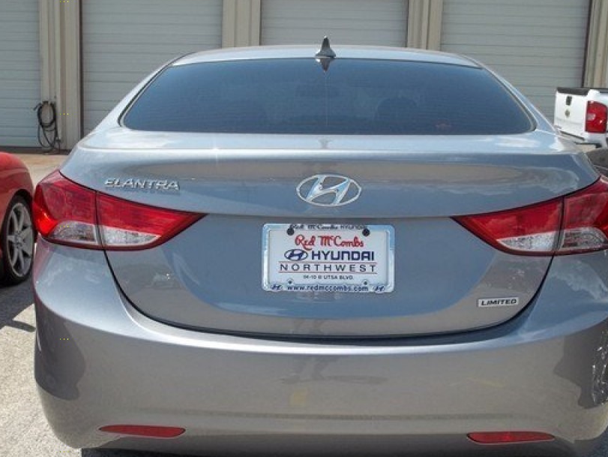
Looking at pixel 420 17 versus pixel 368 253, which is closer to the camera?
pixel 368 253

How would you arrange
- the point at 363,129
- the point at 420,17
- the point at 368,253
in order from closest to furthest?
the point at 368,253
the point at 363,129
the point at 420,17

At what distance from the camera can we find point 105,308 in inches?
88.0

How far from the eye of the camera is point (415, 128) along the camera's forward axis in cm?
263

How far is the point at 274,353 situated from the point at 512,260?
713 millimetres

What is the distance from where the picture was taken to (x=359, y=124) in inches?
104

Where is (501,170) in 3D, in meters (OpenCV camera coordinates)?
(0.56, -0.16, 2.24)

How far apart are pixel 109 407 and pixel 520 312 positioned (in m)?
1.20

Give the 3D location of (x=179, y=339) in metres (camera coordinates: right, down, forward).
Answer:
(-0.35, 0.31, 2.17)

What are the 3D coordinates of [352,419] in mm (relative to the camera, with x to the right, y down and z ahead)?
(135, 526, 2165)

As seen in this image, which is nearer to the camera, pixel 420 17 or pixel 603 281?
pixel 603 281

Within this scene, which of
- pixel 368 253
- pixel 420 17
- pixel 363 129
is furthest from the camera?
pixel 420 17

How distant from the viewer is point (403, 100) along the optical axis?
286cm

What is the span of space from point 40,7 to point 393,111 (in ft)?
43.7

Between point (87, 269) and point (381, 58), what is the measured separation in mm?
1576

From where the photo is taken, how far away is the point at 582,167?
2.36 metres

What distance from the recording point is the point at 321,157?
222 centimetres

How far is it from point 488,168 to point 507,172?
0.06 metres

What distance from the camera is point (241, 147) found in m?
2.30

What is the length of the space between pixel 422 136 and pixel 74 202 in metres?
1.08

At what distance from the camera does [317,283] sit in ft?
7.17

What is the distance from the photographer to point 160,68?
3.37 metres
